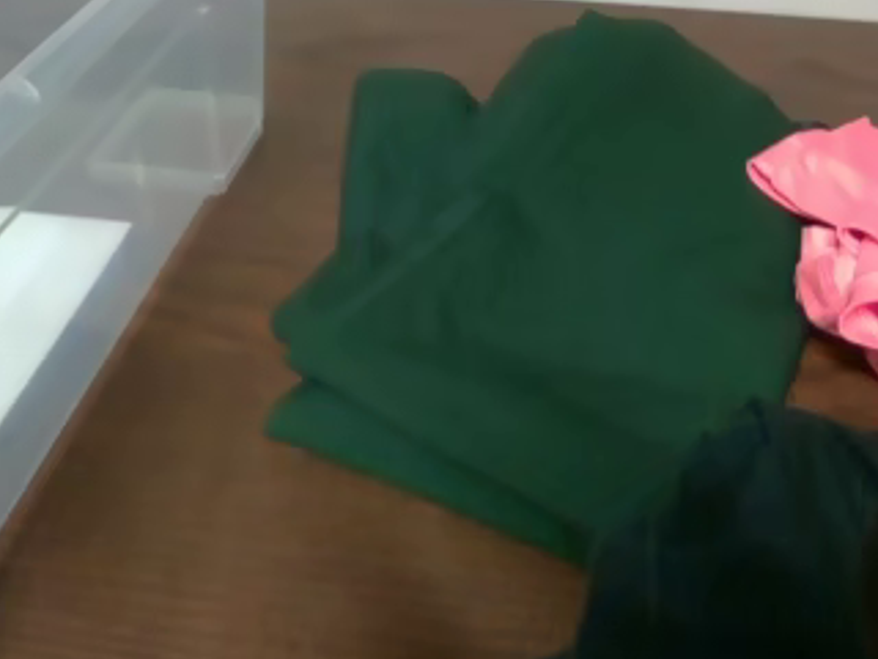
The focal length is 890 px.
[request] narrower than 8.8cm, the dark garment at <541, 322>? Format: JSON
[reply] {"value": false}
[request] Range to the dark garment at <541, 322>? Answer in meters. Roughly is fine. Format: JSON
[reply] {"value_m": 0.31}
